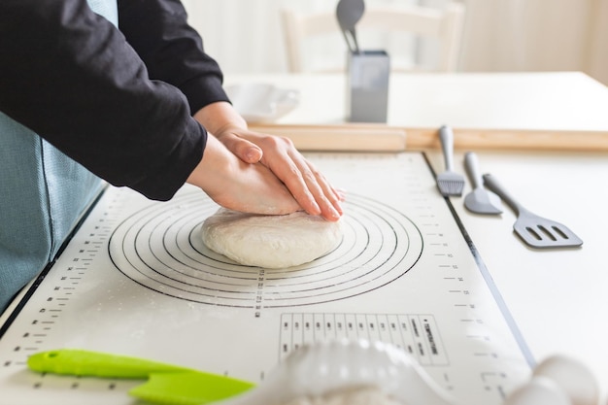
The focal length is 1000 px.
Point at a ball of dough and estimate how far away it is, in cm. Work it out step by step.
Location: (270, 238)
Edges: (202, 235), (341, 240)
Size in the image = √((341 - 202)² + (240 - 235)²) = 139 px
Physical size ≈ 15.7 cm
Depth = focal length · physical size / size in the image = 1000 · 15.7 / 139 = 112.9 cm
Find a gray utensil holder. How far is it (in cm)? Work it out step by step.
Location: (368, 85)
Edges: (366, 121), (369, 50)
Size in the image = √((369 - 366)² + (121 - 50)²) = 71 px
Physical size ≈ 11.2 cm
Depth = focal length · physical size / size in the image = 1000 · 11.2 / 71 = 157.7 cm
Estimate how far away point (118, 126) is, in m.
1.00
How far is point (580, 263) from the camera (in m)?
1.13
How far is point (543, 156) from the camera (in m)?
1.49
